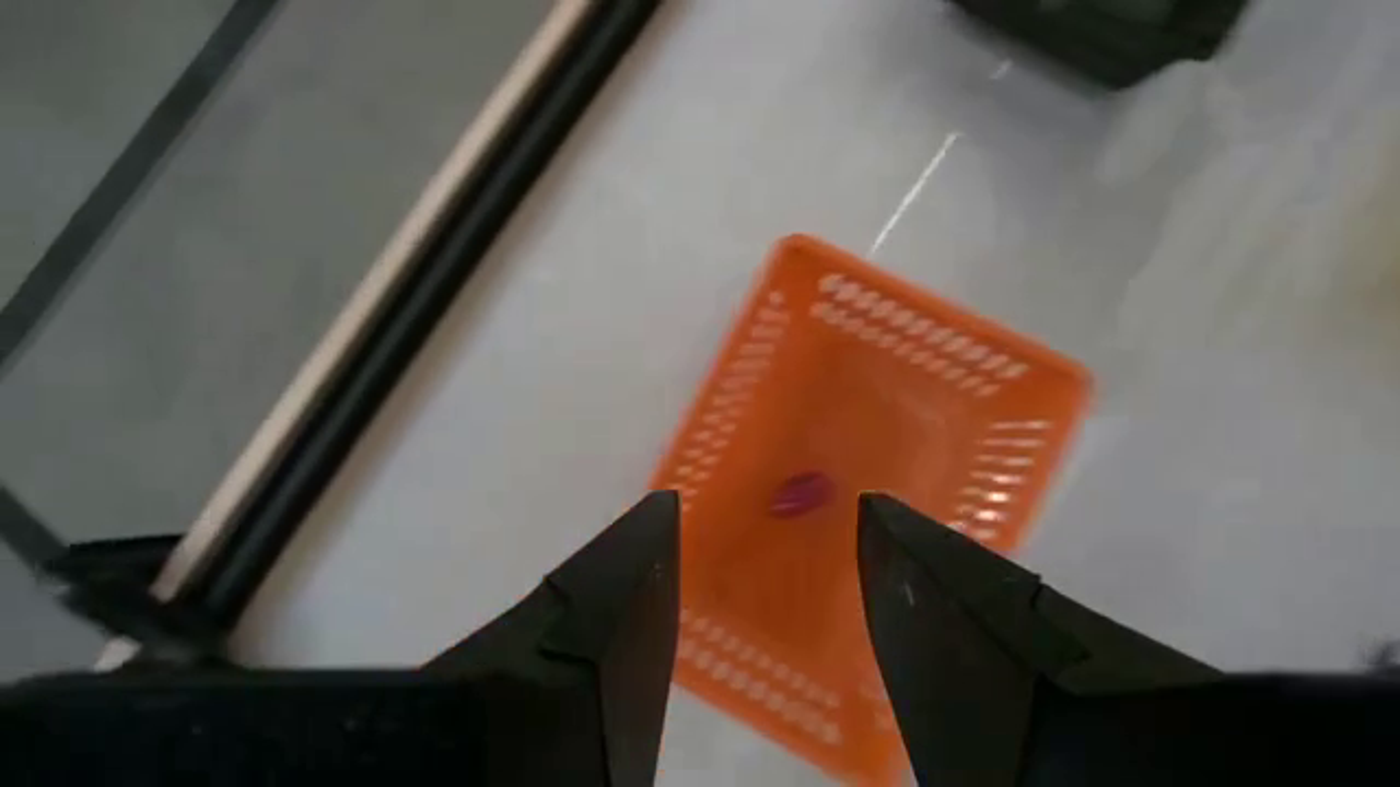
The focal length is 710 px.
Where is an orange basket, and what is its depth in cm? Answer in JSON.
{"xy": [871, 392], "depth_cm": 28.6}
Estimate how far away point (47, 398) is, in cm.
129.0
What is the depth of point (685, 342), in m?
0.301
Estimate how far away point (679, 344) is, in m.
0.301
